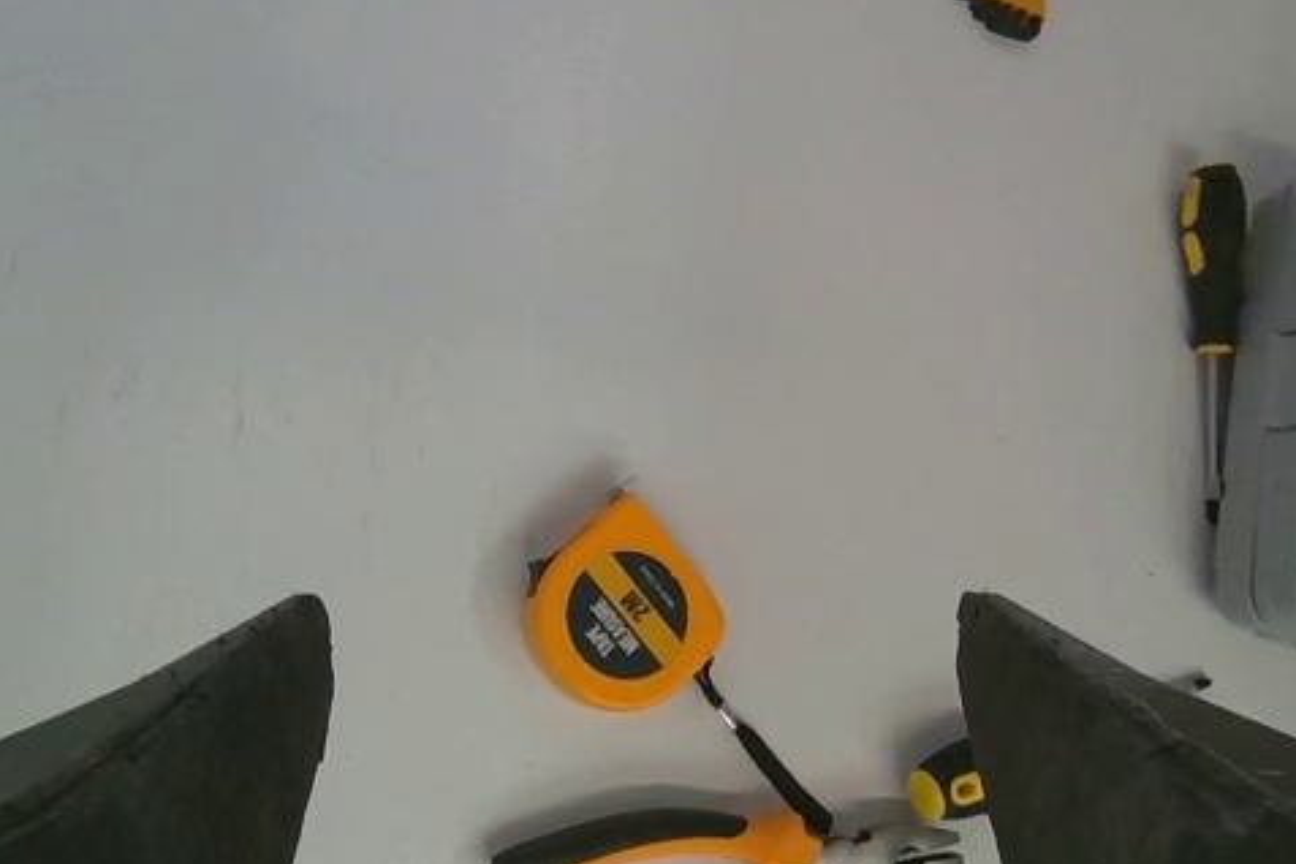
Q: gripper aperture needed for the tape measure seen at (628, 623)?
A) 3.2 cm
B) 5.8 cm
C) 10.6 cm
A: B
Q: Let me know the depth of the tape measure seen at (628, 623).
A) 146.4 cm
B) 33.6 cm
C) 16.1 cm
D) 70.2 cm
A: B
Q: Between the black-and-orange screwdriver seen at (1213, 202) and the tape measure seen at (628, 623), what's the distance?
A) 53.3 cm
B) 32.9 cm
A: B
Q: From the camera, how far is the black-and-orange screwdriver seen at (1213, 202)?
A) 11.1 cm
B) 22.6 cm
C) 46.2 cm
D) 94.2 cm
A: C
